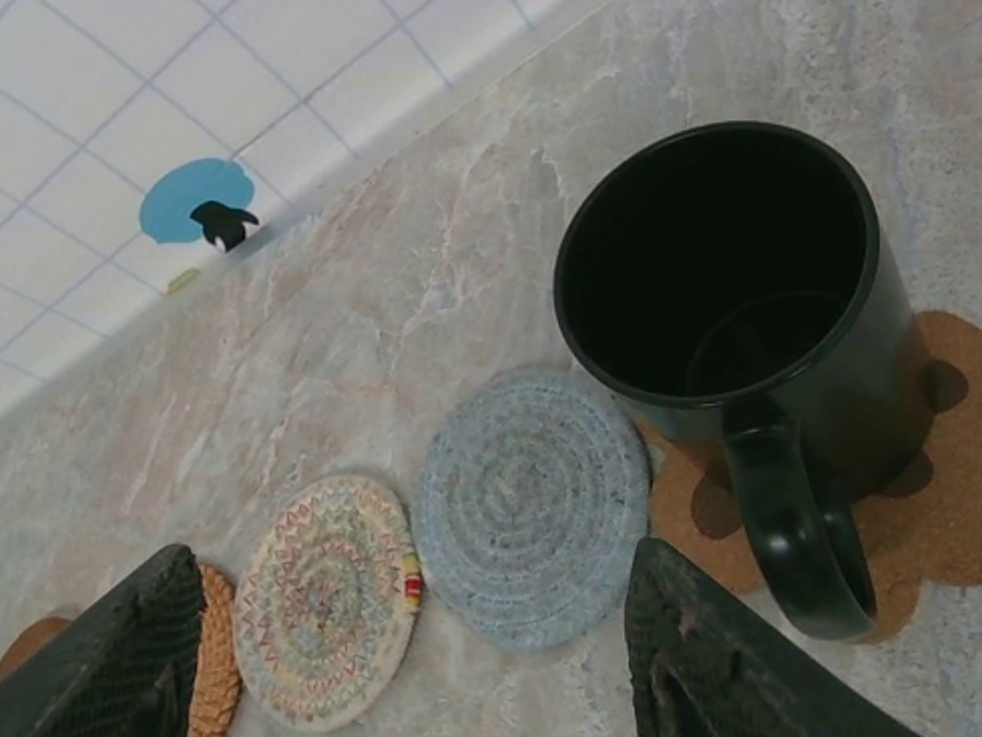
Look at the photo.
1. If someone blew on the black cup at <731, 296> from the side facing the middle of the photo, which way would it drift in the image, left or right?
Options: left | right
right
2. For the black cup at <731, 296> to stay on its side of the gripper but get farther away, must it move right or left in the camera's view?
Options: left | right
right
